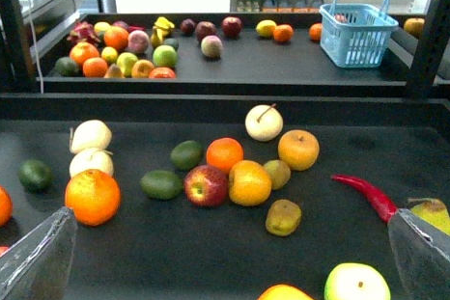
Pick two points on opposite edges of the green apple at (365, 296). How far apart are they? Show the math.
Real size ~ 8.5 cm
Edge pixels: (324, 296), (390, 296)
Size in the image = 390 - 324 = 66 px
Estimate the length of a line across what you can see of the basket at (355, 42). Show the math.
Real size ~ 29.1 cm
Edge pixels: (323, 27), (397, 27)
Size in the image = 397 - 323 = 74 px
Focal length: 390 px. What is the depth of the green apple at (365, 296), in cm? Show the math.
Depth = focal length * real size / size in the image = 390 * 8.5 / 66 = 50.2 cm
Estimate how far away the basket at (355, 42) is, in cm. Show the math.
Depth = focal length * real size / size in the image = 390 * 29.1 / 74 = 153.4 cm
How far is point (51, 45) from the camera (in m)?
1.45
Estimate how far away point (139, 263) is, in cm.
62.7
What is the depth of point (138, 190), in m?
0.79
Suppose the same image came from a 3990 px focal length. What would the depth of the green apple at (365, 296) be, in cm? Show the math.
Depth = focal length * real size / size in the image = 3990 * 8.5 / 66 = 513.9 cm
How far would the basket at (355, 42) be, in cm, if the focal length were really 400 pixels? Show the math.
Depth = focal length * real size / size in the image = 400 * 29.1 / 74 = 157.3 cm
